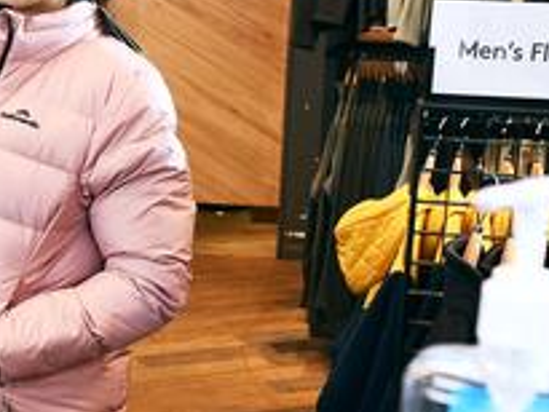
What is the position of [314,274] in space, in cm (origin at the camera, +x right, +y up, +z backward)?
(15, -26, -476)

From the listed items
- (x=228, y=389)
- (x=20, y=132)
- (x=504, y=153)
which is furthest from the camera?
(x=228, y=389)

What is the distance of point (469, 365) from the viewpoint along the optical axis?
0.71m

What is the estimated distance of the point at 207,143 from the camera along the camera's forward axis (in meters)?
6.65

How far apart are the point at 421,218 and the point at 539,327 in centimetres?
147

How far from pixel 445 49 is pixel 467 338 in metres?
0.46

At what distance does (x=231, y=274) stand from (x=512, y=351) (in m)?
4.98

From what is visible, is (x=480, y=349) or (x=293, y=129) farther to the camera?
(x=293, y=129)

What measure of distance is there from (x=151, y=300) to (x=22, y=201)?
0.21m

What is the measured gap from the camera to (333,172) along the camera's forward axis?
4537 mm

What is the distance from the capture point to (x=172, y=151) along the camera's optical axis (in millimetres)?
1576

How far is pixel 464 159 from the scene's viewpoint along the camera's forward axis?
7.23ft

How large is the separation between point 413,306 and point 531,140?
1.54ft

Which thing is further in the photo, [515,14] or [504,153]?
[504,153]

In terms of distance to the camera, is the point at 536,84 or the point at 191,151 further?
the point at 191,151

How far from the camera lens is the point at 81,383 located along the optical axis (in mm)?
1598

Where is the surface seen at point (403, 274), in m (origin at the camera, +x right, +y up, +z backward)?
(0.18, -0.10, -1.82)

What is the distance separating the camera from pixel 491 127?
7.22 feet

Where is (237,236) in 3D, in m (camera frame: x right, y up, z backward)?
(-0.20, -0.16, -6.29)

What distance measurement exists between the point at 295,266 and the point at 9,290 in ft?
14.0

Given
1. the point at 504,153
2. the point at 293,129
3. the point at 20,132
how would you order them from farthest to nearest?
1. the point at 293,129
2. the point at 504,153
3. the point at 20,132

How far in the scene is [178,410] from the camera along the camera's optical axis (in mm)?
4017

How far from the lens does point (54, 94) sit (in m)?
1.55
